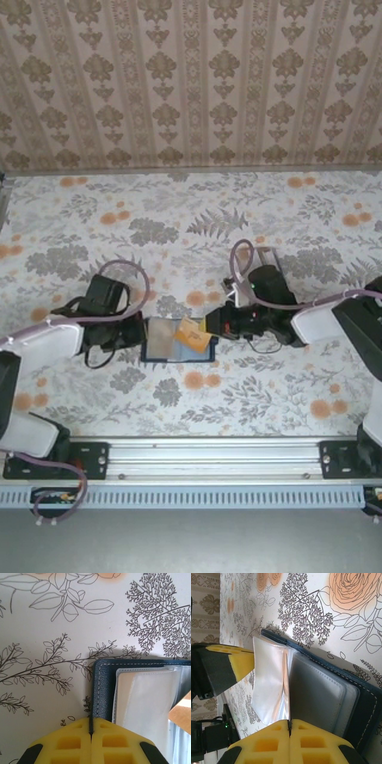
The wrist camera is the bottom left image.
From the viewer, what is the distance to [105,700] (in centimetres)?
9.9

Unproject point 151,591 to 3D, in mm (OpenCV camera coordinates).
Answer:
(39, -54, 110)

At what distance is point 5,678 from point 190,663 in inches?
5.33

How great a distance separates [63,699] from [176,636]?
3.93 inches

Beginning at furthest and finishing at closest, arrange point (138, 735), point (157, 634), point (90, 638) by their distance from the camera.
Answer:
point (157, 634)
point (90, 638)
point (138, 735)

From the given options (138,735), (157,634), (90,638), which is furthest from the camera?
(157,634)

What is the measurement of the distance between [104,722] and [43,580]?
0.081 m

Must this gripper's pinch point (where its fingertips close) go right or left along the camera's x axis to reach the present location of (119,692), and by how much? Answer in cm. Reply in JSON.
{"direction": "right", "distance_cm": 1.8}

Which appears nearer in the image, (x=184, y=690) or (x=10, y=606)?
(x=10, y=606)

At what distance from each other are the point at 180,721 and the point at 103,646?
8.8 centimetres

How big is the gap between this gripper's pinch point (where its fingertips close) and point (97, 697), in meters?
0.017

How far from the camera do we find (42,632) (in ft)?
0.269

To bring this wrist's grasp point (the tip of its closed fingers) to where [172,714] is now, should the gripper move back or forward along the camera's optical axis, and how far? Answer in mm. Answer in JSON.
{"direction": "forward", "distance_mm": 31}

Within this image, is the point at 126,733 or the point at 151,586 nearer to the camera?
the point at 126,733

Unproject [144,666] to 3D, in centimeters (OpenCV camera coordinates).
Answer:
(3.3, -0.1, 10.8)

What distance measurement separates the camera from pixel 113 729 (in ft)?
0.247

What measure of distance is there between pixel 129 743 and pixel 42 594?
0.083 metres

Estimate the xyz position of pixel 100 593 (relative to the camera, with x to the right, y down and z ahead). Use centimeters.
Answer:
(0.3, -4.6, 9.4)

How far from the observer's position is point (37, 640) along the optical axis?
0.081 metres

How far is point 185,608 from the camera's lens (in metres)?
0.127

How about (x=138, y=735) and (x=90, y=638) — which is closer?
(x=138, y=735)

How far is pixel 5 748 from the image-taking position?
80mm

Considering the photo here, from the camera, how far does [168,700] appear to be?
0.121 m

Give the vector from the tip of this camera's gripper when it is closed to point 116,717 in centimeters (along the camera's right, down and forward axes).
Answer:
(1.6, -0.3, 0.7)

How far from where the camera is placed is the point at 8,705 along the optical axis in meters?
0.079

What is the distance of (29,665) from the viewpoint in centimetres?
8.1

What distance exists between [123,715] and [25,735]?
61 millimetres
